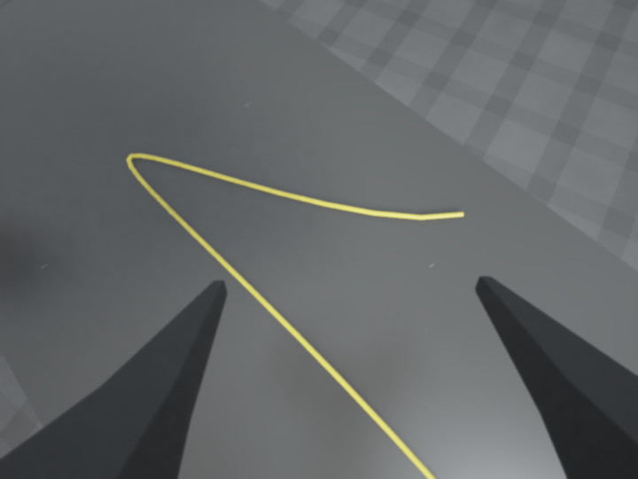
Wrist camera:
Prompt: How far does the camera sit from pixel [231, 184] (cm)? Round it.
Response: About 21 centimeters from the camera.

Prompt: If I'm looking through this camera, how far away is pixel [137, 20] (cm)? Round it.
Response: About 27 centimeters.

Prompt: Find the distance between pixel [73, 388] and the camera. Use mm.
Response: That's 178 millimeters.

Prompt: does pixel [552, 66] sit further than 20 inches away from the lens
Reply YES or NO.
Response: NO

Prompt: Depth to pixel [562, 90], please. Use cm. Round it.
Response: It's roughly 22 centimeters from the lens.

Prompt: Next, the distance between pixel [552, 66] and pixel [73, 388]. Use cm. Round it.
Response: Around 40 centimeters.

